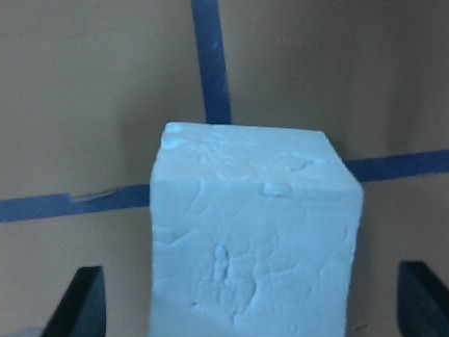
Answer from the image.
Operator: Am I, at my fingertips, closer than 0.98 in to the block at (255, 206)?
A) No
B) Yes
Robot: A
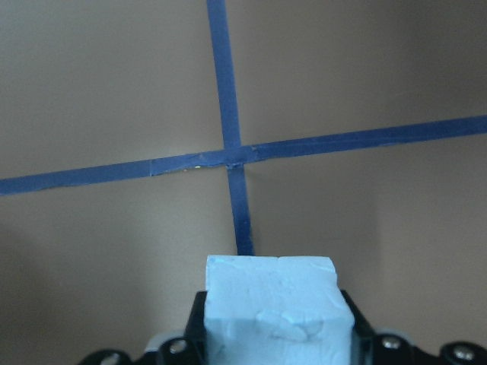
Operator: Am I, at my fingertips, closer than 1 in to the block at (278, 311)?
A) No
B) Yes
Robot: A
